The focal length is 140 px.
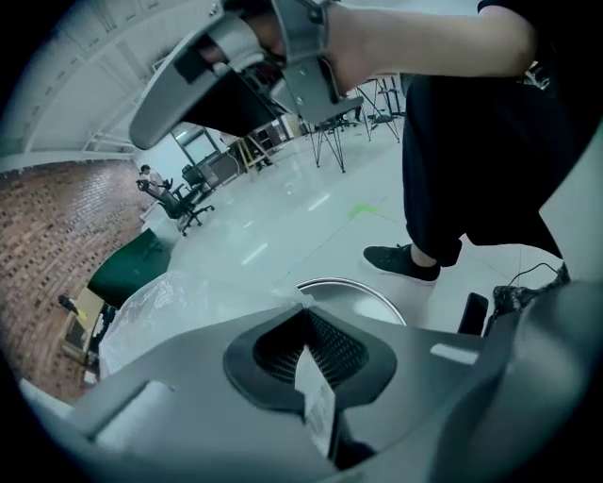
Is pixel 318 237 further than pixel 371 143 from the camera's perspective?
No

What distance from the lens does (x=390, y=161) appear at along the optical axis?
1007mm

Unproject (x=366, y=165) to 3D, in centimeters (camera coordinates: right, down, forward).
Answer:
(54.0, -62.2, 110.2)

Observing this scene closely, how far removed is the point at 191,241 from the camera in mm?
1557

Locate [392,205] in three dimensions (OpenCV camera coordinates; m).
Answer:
(0.479, -0.173, 0.688)

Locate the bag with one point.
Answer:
(165, 307)

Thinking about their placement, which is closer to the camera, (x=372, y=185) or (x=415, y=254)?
(x=415, y=254)

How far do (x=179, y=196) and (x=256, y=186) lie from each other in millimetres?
1188

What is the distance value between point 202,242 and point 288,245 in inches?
46.92

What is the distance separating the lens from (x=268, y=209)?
1214mm

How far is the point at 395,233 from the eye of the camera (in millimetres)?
570

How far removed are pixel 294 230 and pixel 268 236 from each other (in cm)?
19.0

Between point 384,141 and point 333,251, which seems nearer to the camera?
point 333,251

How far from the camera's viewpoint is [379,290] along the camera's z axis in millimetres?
446

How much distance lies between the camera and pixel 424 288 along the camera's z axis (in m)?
0.378

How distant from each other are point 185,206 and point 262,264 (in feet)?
6.265

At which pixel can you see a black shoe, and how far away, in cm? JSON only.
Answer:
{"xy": [402, 263], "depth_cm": 39.3}

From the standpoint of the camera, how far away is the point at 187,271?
1087mm

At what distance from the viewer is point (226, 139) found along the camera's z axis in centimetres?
166.7
